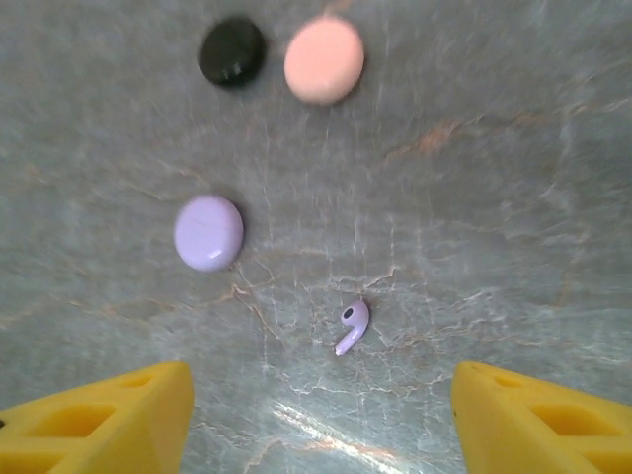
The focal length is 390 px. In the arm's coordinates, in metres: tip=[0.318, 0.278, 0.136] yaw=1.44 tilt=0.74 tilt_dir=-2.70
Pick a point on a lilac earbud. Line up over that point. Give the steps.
Lilac earbud: at (354, 316)
Where the gripper would land: (424, 333)
Gap right in the picture: about -0.033 m
Gap up in the picture: about 0.009 m
Picture right, in the arm's axes = (cos(yaw), sin(yaw)) = (cos(1.44), sin(1.44)) = (0.130, 0.991)
Picture up, in the arm's axes = (-sin(yaw), cos(yaw)) = (-0.991, 0.130)
Move = gap right * picture right + gap up * picture up = -0.033 * (0.130, 0.991) + 0.009 * (-0.991, 0.130) = (-0.013, -0.032) m
Goal = tip + move = (0.318, 0.278) + (-0.013, -0.032) = (0.305, 0.246) m
Length of the move = sqrt((-0.013)^2 + (-0.032)^2) = 0.035 m
Lined up before moving (within 0.02 m)? 0.035 >= 0.02, so no
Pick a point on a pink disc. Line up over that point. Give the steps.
Pink disc: at (326, 51)
Where the gripper would land: (424, 333)
Gap right in the picture: about -0.043 m
Gap up in the picture: about 0.158 m
Picture right, in the arm's axes = (cos(yaw), sin(yaw)) = (cos(1.44), sin(1.44)) = (0.130, 0.991)
Picture up, in the arm's axes = (-sin(yaw), cos(yaw)) = (-0.991, 0.130)
Move = gap right * picture right + gap up * picture up = -0.043 * (0.130, 0.991) + 0.158 * (-0.991, 0.130) = (-0.162, -0.022) m
Goal = tip + move = (0.318, 0.278) + (-0.162, -0.022) = (0.156, 0.256) m
Length of the move = sqrt((-0.162)^2 + (-0.022)^2) = 0.163 m
Lined up before moving (within 0.02 m)? 0.163 >= 0.02, so no
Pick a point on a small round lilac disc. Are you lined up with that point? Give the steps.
Small round lilac disc: at (209, 226)
Where the gripper would land: (424, 333)
Gap right in the picture: about -0.125 m
Gap up in the picture: about 0.062 m
Picture right, in the arm's axes = (cos(yaw), sin(yaw)) = (cos(1.44), sin(1.44)) = (0.130, 0.991)
Picture up, in the arm's axes = (-sin(yaw), cos(yaw)) = (-0.991, 0.130)
Move = gap right * picture right + gap up * picture up = -0.125 * (0.130, 0.991) + 0.062 * (-0.991, 0.130) = (-0.078, -0.116) m
Goal = tip + move = (0.318, 0.278) + (-0.078, -0.116) = (0.240, 0.162) m
Length of the move = sqrt((-0.078)^2 + (-0.116)^2) = 0.140 m
Lined up (within 0.02 m)? 0.140 >= 0.02, so no
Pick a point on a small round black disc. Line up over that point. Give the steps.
Small round black disc: at (233, 46)
Where the gripper would land: (424, 333)
Gap right in the picture: about -0.110 m
Gap up in the picture: about 0.181 m
Picture right, in the arm's axes = (cos(yaw), sin(yaw)) = (cos(1.44), sin(1.44)) = (0.130, 0.991)
Picture up, in the arm's axes = (-sin(yaw), cos(yaw)) = (-0.991, 0.130)
Move = gap right * picture right + gap up * picture up = -0.110 * (0.130, 0.991) + 0.181 * (-0.991, 0.130) = (-0.194, -0.085) m
Goal = tip + move = (0.318, 0.278) + (-0.194, -0.085) = (0.124, 0.193) m
Length of the move = sqrt((-0.194)^2 + (-0.085)^2) = 0.212 m
Lined up before moving (within 0.02 m)? 0.212 >= 0.02, so no
